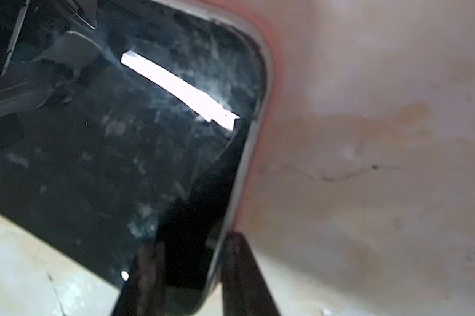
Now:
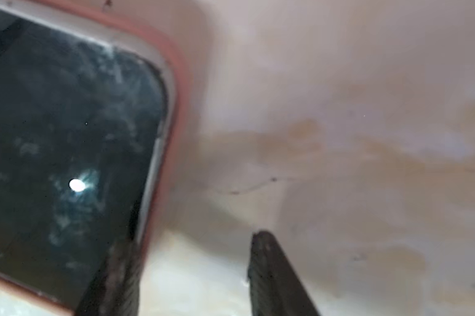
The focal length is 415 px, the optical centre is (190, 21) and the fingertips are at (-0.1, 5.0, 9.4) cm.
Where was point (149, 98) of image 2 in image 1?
[247, 75]
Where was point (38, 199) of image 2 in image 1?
[120, 183]
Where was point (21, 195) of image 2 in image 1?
[104, 178]
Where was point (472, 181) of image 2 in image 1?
out of view
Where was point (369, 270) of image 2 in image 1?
out of view
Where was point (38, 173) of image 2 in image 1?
[123, 154]
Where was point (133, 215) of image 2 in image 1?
[218, 202]
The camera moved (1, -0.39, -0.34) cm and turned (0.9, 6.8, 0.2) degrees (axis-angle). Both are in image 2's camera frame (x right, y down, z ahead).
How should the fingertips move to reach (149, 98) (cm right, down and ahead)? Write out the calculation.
Match in image 1: (247, 75)
Lens distortion: small
With the camera's turn undone = (247, 75) rotated by (-0.9, -6.8, -0.2) degrees = (198, 81)
Shift in x = 198 - 149 = 49 px
Pixels from centre = 198 - 190 = 8 px
Depth = (focal length × move right - pixels from centre × move ahead) / shift = (415 × 1 - 8 × (-0.34)) / 49 = (415 - (-2.72)) / 49 = 417.72 / 49 = 8.5 cm
Right of the camera = (x - centre x) × depth / focal length = (149 - 190) × 8.5 / 415 = -0.8 cm
Down from the camera = (y - centre y) × depth / focal length = (98 - 21) × 8.5 / 415 = 1.6 cm
Offset = (right, down, depth) - fingertips = (-0.8, 1.6, 8.5) - (-0.1, 5.0, 9.4) = (-0.7, -3.4, -0.9) cm
Would the fingertips close on that exact spot? no
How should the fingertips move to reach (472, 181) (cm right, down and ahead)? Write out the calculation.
Match in image 1: out of view, so can't triangulate
Estimated depth ≈ 9.1 cm
Right of the camera ≈ 6.2 cm
Down from the camera ≈ 3.3 cm
Offset = (right, down, depth) - fingertips = (6.2, 3.3, 9.1) - (-0.1, 5.0, 9.4) = (6.3, -1.7, -0.3) cm
Would the fingertips close on that exact spot? no
